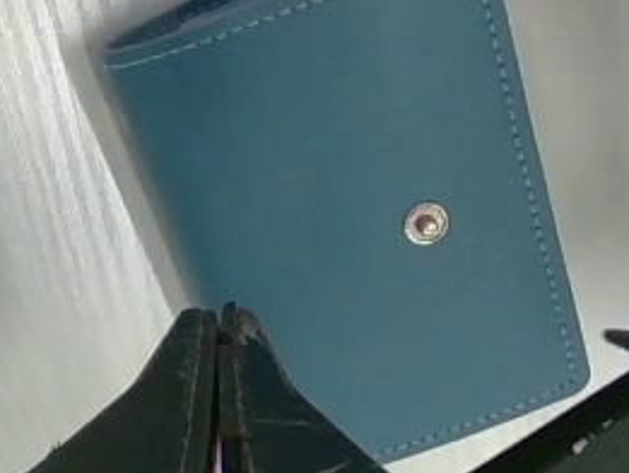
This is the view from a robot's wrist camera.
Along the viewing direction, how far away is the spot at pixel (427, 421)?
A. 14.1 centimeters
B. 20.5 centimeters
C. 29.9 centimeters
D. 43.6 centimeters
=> B
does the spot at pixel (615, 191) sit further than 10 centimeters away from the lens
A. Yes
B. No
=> A
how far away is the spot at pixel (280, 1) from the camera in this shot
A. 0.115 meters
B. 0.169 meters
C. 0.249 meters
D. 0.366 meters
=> B
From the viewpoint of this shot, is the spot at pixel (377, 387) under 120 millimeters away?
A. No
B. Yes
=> A
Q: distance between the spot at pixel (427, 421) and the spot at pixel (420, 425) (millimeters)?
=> 2 millimeters
